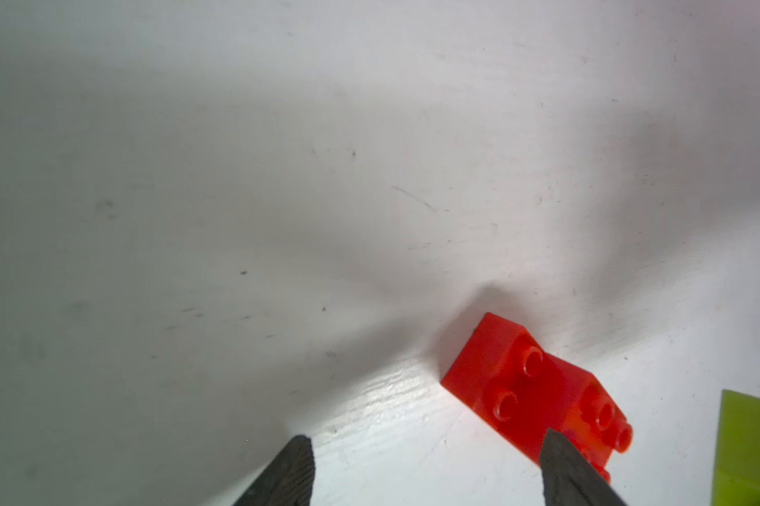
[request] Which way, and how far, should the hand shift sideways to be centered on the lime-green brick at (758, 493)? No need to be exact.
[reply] right: 10 centimetres
